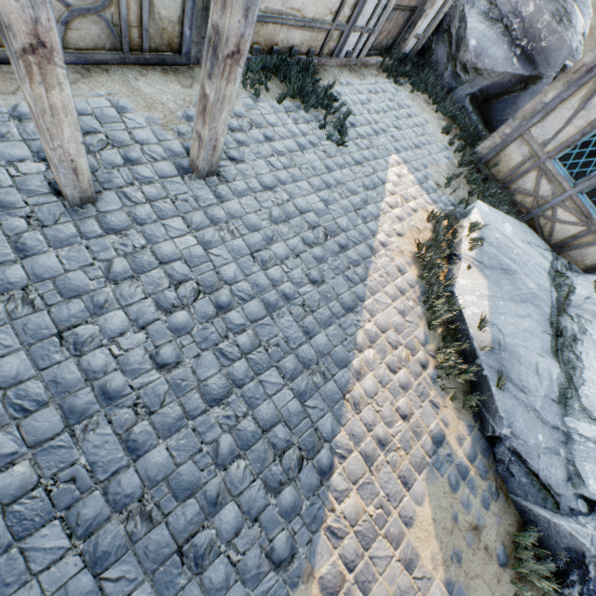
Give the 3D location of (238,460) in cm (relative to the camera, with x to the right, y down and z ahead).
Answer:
(-54, 149, 274)

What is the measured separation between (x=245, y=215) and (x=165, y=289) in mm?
1393

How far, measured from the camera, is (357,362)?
12.0ft

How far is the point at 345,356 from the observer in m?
3.63

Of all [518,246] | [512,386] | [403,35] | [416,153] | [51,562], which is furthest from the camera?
[403,35]

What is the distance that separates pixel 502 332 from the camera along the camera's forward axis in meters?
4.54

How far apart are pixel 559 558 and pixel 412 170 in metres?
6.13

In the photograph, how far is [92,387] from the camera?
2.48 m

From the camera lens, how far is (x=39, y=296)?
2.56m

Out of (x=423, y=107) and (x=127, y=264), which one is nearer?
(x=127, y=264)

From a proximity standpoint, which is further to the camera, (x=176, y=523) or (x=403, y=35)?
(x=403, y=35)

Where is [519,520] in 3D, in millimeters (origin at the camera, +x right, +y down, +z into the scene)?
(2828, 2840, 3811)

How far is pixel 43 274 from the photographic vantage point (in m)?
2.63

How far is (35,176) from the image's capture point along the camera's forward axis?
2910 mm

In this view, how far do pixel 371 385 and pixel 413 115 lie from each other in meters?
6.31

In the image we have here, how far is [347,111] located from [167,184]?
147 inches

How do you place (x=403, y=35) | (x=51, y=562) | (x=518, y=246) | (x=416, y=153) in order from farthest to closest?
(x=403, y=35) → (x=416, y=153) → (x=518, y=246) → (x=51, y=562)

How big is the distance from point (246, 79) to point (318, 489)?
223 inches

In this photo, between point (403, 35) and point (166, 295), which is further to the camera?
point (403, 35)

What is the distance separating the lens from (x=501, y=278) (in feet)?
16.6

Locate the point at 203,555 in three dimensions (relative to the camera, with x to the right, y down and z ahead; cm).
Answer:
(-76, 206, 238)

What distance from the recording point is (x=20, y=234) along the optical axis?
2.68 metres

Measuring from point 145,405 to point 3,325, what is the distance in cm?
128
